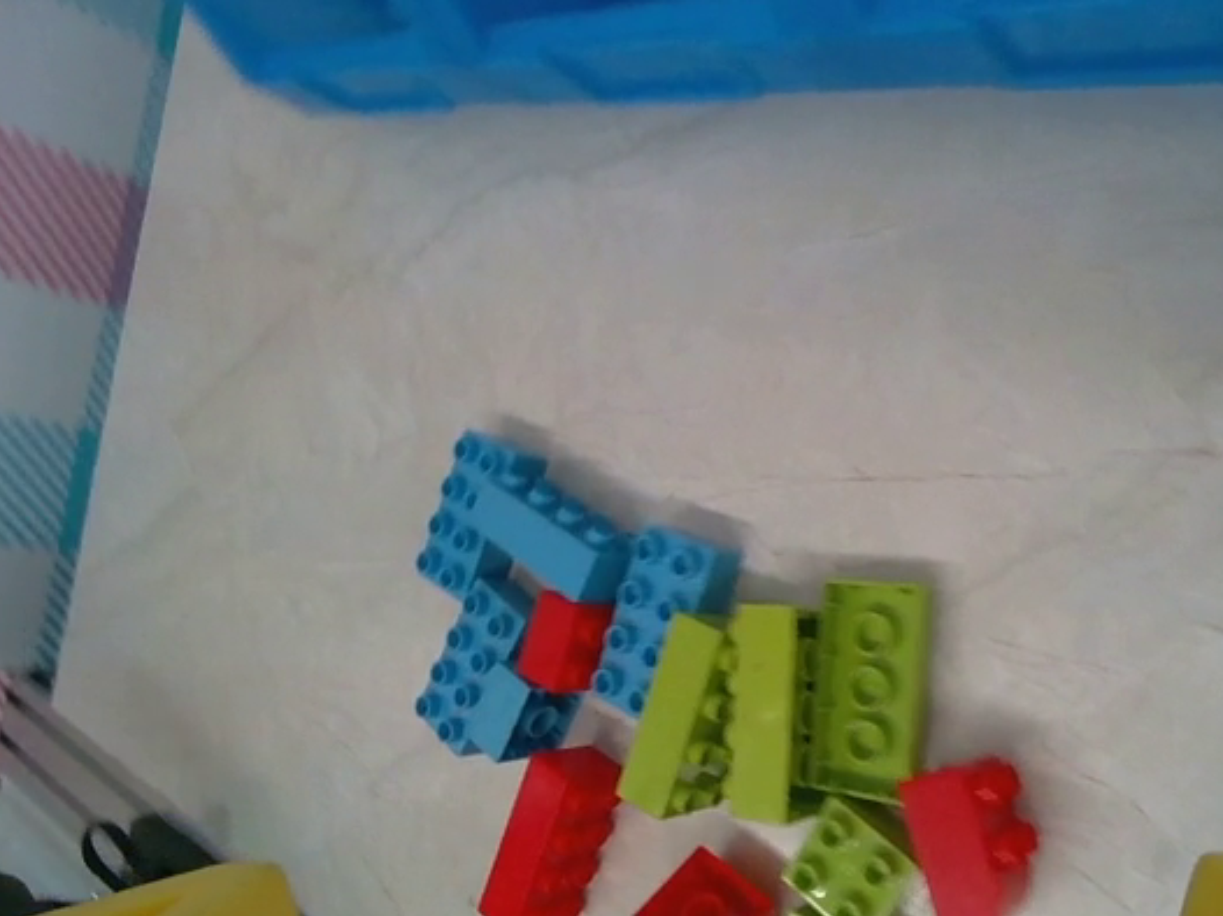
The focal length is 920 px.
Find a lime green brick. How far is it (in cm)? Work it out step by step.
Pixel: (673, 777)
Endpoints: (661, 816), (720, 630)
Span in the image = √((720 − 661)² + (816 − 630)²) = 195 px
Real span ≈ 6.2 cm
Distance from the camera = focal length × real span ÷ span in the image = 920 × 6.2 ÷ 195 = 29.3 cm
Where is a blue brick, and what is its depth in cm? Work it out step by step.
Pixel: (677, 570)
Endpoints: (636, 714), (695, 537)
Span in the image = √((695 − 636)² + (714 − 537)²) = 187 px
Real span ≈ 6.2 cm
Distance from the camera = focal length × real span ÷ span in the image = 920 × 6.2 ÷ 187 = 30.5 cm
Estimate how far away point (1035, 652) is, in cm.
25.8
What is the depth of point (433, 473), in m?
0.40
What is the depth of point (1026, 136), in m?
0.27
